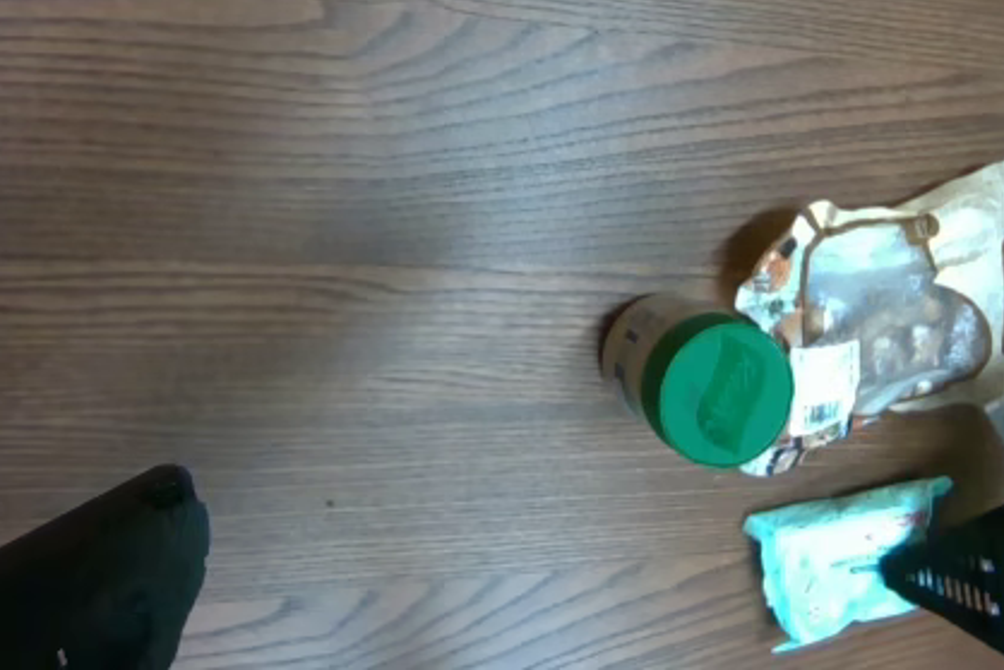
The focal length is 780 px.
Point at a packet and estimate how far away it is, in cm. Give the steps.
Pixel: (839, 555)
Edges: (845, 495), (873, 621)
Size in pixels = √((873 − 845)² + (621 − 495)²) = 129 px
True size ≈ 7.2 cm
Distance from the camera = focal length × true size ÷ size in pixels = 780 × 7.2 ÷ 129 = 43.5 cm
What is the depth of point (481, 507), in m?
0.398
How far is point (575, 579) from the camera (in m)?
0.417
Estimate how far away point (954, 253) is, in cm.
43.7
